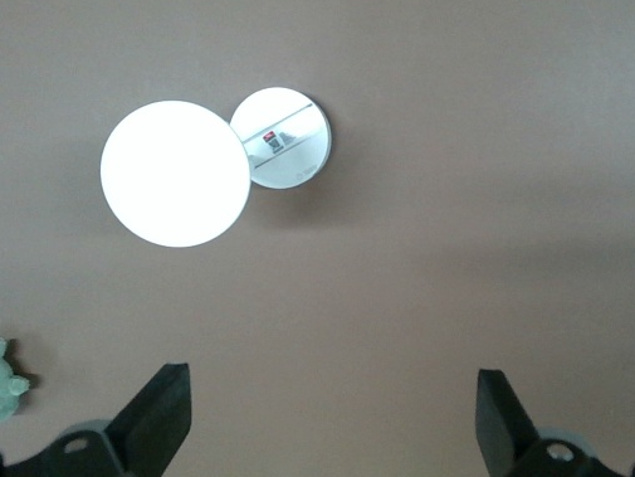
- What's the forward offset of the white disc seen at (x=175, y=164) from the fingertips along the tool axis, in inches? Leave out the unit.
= 9.2
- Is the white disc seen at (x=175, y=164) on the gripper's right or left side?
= left
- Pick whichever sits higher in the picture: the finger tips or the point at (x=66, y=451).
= the finger tips
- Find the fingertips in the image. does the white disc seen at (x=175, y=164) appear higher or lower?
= higher
